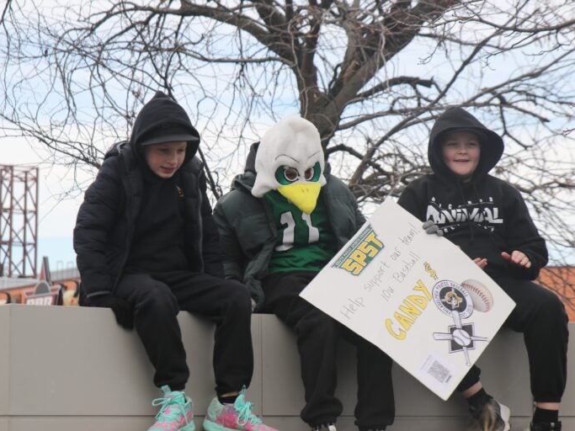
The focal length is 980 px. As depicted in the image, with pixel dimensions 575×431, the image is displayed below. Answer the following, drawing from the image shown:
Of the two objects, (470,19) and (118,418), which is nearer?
(118,418)

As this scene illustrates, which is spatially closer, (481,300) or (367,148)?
(481,300)

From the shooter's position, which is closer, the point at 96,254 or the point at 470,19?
the point at 96,254

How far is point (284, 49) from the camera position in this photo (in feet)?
26.6

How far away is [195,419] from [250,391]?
31 cm

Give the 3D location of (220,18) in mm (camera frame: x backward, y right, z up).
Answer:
(-7878, -542, 1583)

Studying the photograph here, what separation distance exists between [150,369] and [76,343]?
0.36 metres

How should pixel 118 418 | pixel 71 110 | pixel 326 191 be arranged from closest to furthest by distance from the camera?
pixel 118 418 < pixel 326 191 < pixel 71 110

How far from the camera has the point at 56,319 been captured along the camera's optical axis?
404 centimetres

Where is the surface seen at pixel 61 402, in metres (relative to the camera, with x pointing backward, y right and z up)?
(-3.99, -0.92, -0.76)

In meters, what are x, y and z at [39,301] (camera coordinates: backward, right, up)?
(-29.37, -7.45, -2.59)

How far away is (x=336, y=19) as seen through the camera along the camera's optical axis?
732 centimetres

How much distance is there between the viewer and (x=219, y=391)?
4.22 m

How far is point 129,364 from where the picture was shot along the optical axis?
419cm

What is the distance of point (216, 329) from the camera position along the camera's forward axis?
4.32 metres

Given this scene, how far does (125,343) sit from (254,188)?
114cm

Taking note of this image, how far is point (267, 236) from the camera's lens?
15.9 feet

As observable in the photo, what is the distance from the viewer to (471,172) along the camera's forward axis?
509 cm

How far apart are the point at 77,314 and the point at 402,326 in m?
1.45

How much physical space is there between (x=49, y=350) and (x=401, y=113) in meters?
4.58

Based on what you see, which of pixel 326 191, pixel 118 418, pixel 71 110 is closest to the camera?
pixel 118 418

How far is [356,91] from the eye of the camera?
8.15 meters

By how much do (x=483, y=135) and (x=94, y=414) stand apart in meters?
2.47
